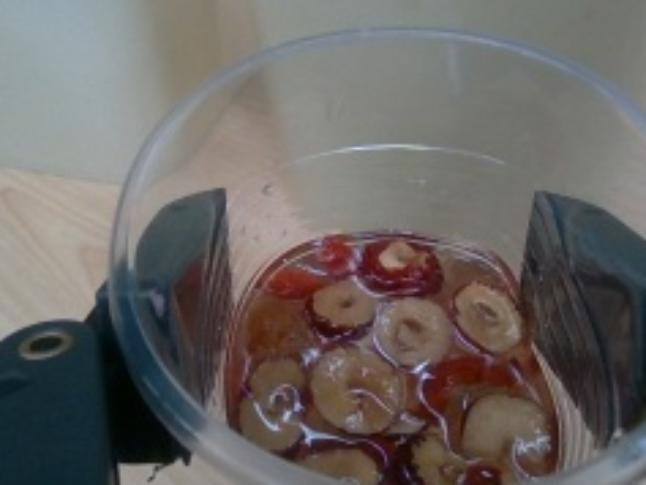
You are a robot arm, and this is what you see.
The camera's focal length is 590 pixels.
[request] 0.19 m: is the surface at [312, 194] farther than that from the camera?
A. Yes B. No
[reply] B
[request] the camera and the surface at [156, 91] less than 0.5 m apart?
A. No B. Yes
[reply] B
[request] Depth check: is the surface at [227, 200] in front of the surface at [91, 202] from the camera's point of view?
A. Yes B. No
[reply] A
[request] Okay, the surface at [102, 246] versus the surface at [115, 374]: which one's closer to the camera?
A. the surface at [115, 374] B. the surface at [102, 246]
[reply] A
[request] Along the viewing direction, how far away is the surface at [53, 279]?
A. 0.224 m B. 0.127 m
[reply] A
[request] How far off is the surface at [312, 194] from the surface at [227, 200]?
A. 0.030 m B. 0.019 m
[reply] A
